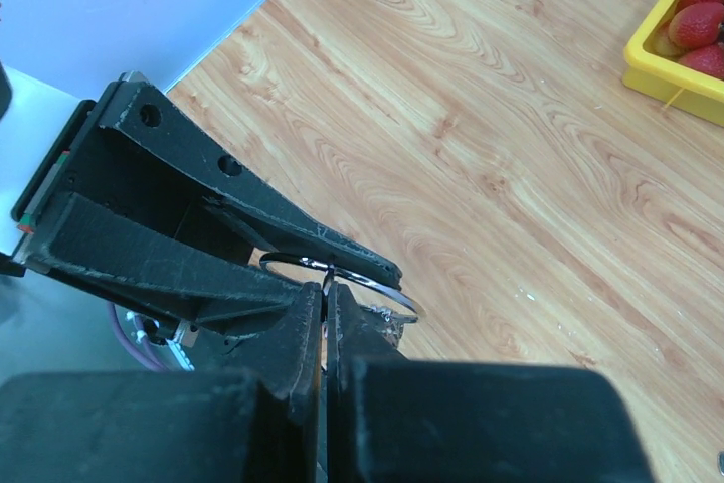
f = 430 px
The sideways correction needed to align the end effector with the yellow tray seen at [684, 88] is 13.4 inches right.
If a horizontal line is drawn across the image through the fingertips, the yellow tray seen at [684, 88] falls above it.
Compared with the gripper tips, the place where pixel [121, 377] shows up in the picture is lower.
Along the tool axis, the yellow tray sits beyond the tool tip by 11.0 inches.
